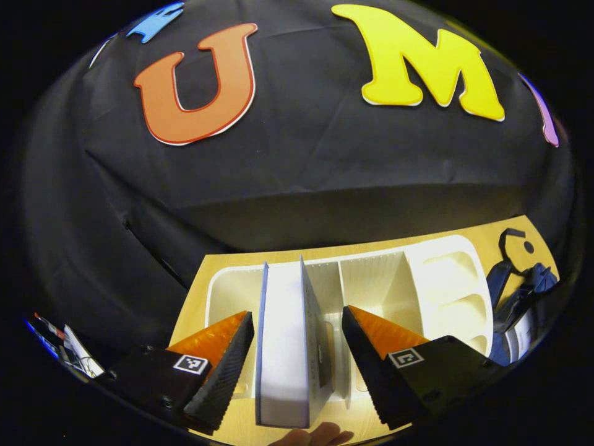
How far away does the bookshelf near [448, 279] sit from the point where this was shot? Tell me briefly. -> From the lens, the bookshelf near [448, 279] is about 17.7 centimetres away.
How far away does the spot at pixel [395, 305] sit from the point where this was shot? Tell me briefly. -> From the lens, the spot at pixel [395, 305] is about 24.1 centimetres away.
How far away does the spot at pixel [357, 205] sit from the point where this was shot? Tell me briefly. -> From the lens, the spot at pixel [357, 205] is about 38.2 centimetres away.
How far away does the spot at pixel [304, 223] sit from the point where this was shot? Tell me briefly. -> From the lens, the spot at pixel [304, 223] is about 42.4 centimetres away.
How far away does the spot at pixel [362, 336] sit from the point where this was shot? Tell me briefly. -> From the lens, the spot at pixel [362, 336] is about 9.3 centimetres away.
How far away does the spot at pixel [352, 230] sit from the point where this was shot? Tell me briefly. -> From the lens, the spot at pixel [352, 230] is about 43.0 centimetres away.
